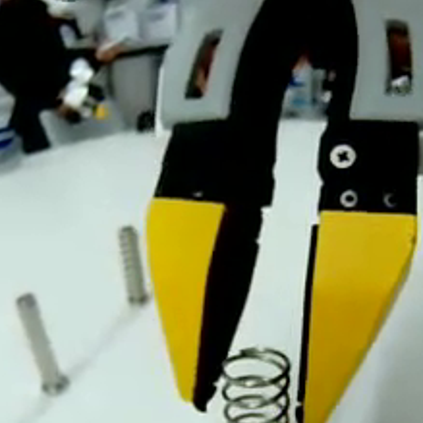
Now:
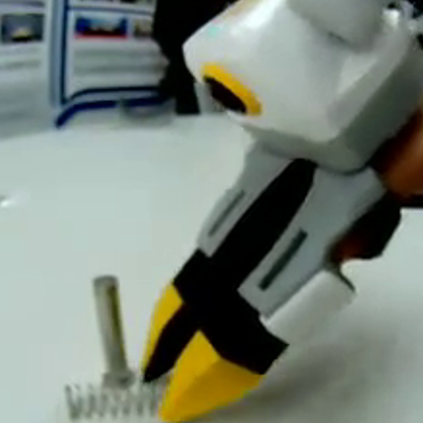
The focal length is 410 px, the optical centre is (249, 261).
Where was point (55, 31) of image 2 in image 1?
out of view
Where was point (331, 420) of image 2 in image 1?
out of view
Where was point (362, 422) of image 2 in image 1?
out of view
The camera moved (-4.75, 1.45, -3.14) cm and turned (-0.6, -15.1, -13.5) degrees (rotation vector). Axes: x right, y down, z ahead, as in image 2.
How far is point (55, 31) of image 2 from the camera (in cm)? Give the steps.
Same point in image 1: out of view, so can't triangulate
Depth ≈ 180.7 cm
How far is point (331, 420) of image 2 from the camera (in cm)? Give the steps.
Same point in image 1: out of view, so can't triangulate
Depth ≈ 18.4 cm
